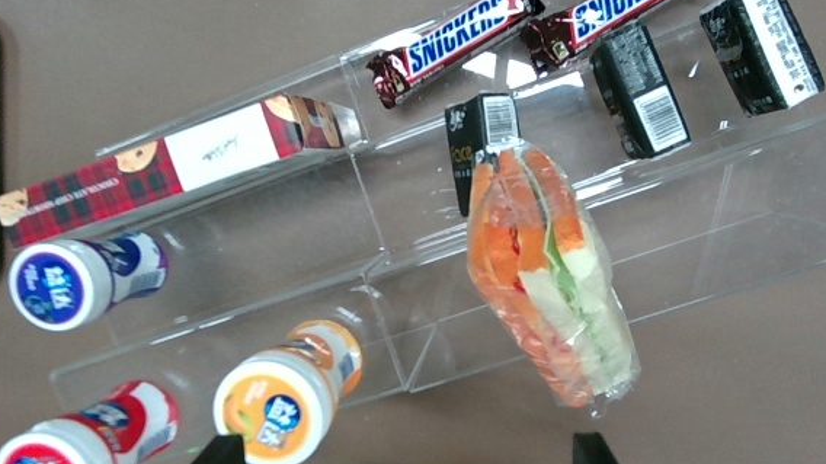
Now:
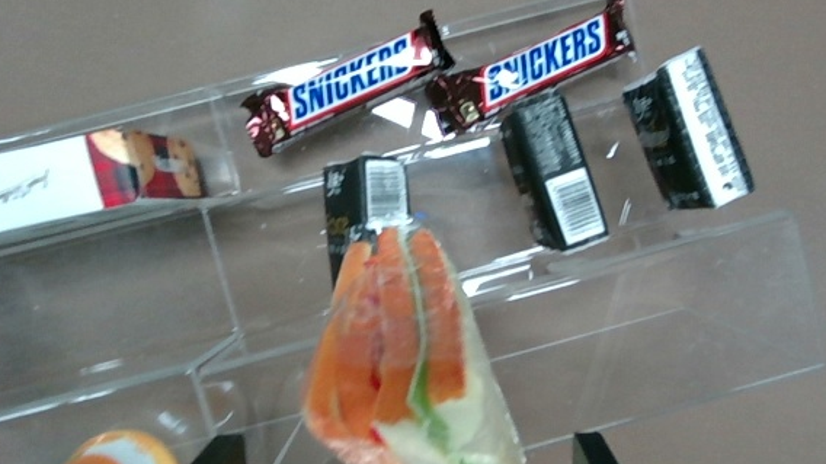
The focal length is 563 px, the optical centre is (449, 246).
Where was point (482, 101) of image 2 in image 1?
[571, 39]
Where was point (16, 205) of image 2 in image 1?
[217, 162]
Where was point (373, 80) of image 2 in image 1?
[475, 32]
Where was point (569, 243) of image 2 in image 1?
[656, 150]
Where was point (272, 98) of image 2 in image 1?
[392, 57]
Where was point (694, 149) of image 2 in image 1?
[766, 57]
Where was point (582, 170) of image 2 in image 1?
[664, 88]
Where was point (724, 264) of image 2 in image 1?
[798, 156]
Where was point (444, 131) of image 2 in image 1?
[538, 70]
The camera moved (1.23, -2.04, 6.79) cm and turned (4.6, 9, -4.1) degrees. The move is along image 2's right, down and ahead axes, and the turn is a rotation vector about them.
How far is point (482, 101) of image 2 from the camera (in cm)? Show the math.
Match in image 1: (571, 39)
Lens distortion: small
Corrected for the turn = (571, 39) rotated by (-4.6, -9, 4.1) degrees = (491, 99)
Disparity in x = 491 - 482 = 9 px, too small to triangulate
Estimated depth ≈ 36.0 cm
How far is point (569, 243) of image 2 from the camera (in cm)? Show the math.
Match in image 1: (656, 150)
Lens distortion: small
Corrected for the turn = (656, 150) rotated by (-4.6, -9, 4.1) degrees = (563, 210)
Disparity in y = 210 - 243 = -33 px
Pixels from centre = 210 - 246 = -36 px
Depth = (focal length · move down - pixels from centre · move ahead) / disparity = (563 · (-2.04) - (-36) · 6.79) / (-33) = (-1148.52 - (-244.44)) / (-33) = -904.08 / (-33) = 27.4 cm
